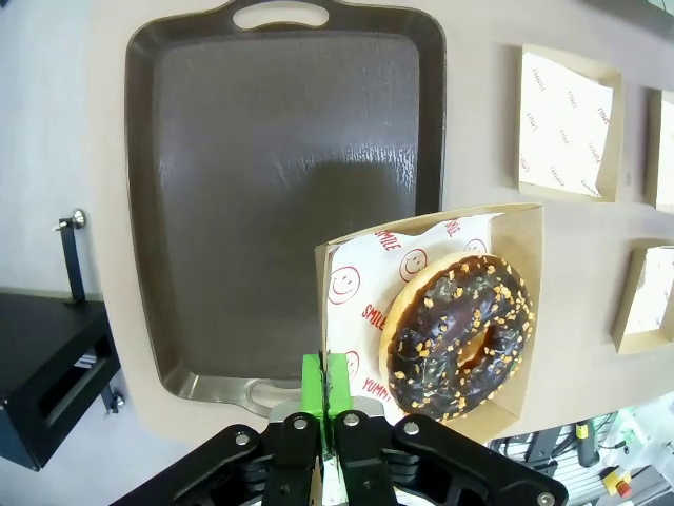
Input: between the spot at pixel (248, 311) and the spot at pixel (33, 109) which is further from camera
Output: spot at pixel (33, 109)
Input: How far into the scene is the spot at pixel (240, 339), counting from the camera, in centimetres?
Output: 39.3
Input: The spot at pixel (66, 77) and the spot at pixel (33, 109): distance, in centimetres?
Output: 19.9
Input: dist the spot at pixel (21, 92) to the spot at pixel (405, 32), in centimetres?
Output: 153.0
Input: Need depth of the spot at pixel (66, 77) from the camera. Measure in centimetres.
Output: 103.2
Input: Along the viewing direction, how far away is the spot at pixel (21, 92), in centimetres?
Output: 102.6
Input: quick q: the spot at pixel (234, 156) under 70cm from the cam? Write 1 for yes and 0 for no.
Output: 1
